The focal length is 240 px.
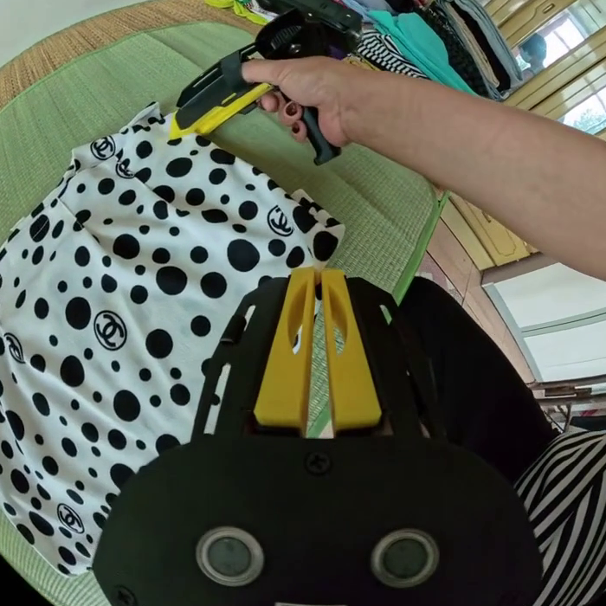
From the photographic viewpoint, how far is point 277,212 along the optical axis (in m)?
0.271

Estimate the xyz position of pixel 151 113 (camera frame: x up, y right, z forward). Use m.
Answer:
(0.257, -0.222, 0.239)

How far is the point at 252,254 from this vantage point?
26.0cm

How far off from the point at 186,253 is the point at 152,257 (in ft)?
0.119

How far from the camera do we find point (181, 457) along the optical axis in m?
0.051

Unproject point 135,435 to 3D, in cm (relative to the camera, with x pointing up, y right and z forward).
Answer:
(-13.4, -16.6, 19.0)

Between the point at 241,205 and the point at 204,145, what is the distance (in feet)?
0.330

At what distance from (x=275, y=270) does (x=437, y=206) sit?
1.219ft

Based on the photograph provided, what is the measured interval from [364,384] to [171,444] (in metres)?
0.228

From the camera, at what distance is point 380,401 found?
6.8 centimetres

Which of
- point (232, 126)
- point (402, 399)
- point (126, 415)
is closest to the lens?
point (402, 399)

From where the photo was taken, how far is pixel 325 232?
27.6 cm

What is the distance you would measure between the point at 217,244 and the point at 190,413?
0.176m

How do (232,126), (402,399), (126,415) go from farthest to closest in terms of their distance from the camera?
(232,126) > (126,415) > (402,399)

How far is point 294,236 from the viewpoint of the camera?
10.78 inches

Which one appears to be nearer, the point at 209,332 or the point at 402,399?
the point at 402,399

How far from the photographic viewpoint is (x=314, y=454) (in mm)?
52

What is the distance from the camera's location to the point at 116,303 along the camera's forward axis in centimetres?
20.8

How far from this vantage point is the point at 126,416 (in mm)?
190

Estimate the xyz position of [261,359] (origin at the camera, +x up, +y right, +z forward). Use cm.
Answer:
(-1.9, -1.4, 8.1)

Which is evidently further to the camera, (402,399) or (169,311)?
(169,311)

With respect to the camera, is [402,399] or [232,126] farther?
[232,126]

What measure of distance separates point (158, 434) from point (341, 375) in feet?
0.742
